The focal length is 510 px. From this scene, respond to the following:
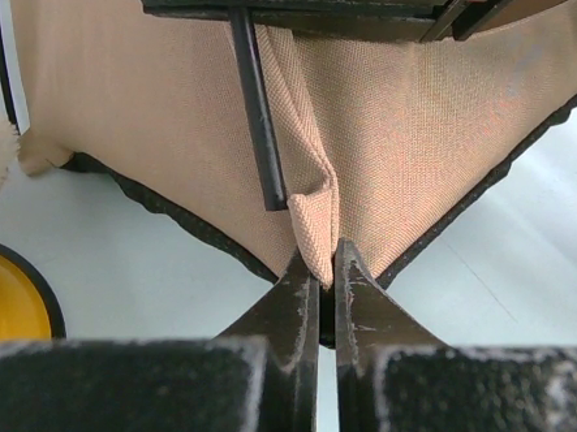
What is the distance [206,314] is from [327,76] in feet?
0.808

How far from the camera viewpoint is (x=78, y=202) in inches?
16.22

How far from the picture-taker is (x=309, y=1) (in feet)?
0.432

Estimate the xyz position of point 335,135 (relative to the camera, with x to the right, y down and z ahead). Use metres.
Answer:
(0.014, -0.024, 0.154)

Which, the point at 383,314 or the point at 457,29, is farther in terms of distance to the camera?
the point at 457,29

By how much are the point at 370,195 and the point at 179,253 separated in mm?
263

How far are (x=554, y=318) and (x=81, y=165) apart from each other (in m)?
0.405

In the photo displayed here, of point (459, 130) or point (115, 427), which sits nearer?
point (115, 427)

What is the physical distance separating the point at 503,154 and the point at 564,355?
0.175 metres

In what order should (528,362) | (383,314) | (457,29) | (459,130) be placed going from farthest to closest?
(459,130) > (457,29) > (383,314) > (528,362)

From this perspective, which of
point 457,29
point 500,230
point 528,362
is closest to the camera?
point 528,362

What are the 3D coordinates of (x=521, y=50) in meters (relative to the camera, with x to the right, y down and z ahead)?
(0.092, -0.066, 0.191)

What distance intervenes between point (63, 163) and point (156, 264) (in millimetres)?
120

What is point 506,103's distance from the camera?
18.8 centimetres

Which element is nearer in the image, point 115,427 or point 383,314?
point 115,427

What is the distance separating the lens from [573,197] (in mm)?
504

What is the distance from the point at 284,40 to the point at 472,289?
32.7 cm

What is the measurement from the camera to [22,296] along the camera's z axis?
346mm

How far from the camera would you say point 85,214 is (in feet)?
1.330

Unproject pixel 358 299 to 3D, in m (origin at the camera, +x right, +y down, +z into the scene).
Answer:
(0.014, 0.016, 0.099)

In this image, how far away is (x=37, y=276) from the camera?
364mm

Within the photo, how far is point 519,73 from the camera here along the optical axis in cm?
19.1

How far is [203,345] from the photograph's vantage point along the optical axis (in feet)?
0.118
